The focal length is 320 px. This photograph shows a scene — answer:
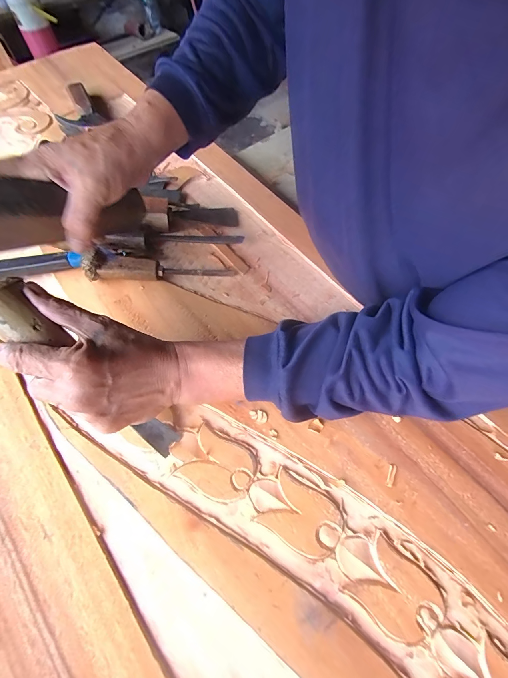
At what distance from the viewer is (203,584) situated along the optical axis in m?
0.27

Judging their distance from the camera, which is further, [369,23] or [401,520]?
[401,520]

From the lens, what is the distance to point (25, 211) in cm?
27.3

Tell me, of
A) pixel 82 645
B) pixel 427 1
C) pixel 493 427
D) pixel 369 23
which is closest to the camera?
pixel 427 1

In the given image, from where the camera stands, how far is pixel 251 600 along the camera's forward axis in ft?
0.86

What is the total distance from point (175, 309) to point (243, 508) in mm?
231

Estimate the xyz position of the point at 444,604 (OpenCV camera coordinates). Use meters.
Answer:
(0.160, 0.222, 0.265)

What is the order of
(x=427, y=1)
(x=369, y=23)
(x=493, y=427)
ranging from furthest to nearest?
(x=493, y=427) > (x=369, y=23) > (x=427, y=1)

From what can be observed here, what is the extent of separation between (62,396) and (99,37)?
8.200 feet

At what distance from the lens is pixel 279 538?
28.5 cm

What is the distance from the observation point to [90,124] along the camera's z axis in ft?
1.67

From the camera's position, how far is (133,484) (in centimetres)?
30.0

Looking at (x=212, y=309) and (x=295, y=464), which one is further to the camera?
(x=212, y=309)

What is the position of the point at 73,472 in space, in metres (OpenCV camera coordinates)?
(-0.175, 0.129, 0.306)

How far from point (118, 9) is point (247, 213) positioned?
2.34m

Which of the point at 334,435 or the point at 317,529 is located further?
the point at 334,435

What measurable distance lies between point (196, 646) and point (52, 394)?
0.754 feet

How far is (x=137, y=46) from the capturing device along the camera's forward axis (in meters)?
1.69

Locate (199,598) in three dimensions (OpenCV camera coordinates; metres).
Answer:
(-0.045, 0.217, 0.265)

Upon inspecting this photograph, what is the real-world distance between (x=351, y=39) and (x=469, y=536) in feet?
1.31

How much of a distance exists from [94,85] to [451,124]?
26.52 inches

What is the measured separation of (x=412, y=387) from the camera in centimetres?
26.2

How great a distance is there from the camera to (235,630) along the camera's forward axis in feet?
0.84
